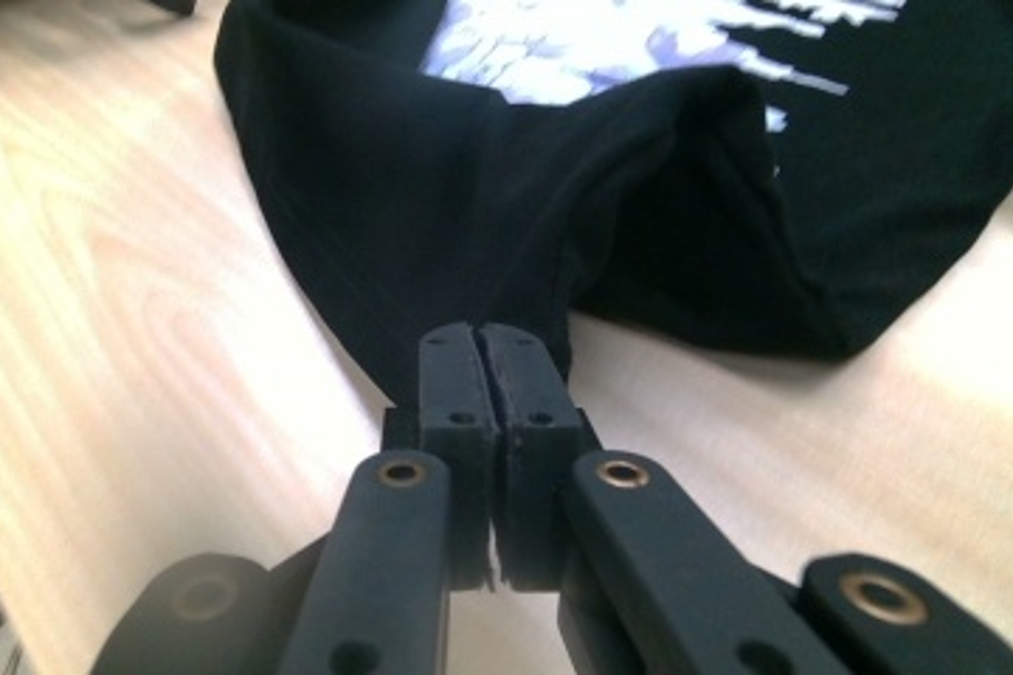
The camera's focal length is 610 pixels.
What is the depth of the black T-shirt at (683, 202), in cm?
18.0
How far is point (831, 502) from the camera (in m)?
0.130
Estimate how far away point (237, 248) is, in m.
0.196
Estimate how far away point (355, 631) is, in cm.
4.7
